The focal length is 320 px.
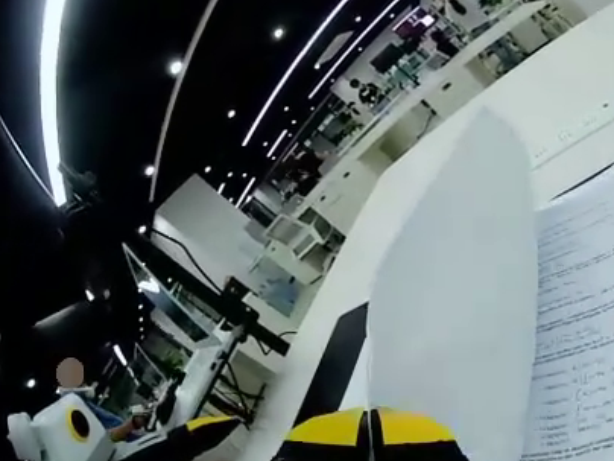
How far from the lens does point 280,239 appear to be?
3.54 meters

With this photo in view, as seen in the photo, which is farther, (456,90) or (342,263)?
(456,90)

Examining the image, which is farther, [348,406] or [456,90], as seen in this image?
[456,90]

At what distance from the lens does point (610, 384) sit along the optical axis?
94mm

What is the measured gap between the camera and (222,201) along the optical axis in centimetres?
500.4

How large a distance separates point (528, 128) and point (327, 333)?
0.47 meters

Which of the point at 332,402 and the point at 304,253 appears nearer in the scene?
the point at 332,402

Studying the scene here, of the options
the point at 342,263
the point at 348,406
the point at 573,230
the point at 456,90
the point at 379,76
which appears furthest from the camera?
the point at 379,76

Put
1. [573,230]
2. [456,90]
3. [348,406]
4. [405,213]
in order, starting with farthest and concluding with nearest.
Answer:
[456,90], [405,213], [348,406], [573,230]

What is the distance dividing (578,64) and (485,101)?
1.068 feet

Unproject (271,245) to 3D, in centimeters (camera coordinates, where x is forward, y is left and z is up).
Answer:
(365.7, 40.9, -16.7)

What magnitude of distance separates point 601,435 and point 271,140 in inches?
235.52

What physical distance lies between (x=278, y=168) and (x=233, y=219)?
1.30m

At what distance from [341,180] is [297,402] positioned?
2431 mm

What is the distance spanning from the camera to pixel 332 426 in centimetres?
8.6

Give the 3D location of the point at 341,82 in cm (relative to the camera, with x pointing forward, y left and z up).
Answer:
(550.0, -53.0, 274.4)

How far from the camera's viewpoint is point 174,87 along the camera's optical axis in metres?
2.94

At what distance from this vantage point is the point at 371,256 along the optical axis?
1.975 feet

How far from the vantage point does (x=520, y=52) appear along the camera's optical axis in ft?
10.66

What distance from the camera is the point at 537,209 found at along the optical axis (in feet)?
0.87

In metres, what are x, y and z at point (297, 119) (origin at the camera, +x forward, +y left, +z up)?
(5.710, 0.233, 2.050)

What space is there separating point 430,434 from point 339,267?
26.39 inches

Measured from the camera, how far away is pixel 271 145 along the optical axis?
5772mm
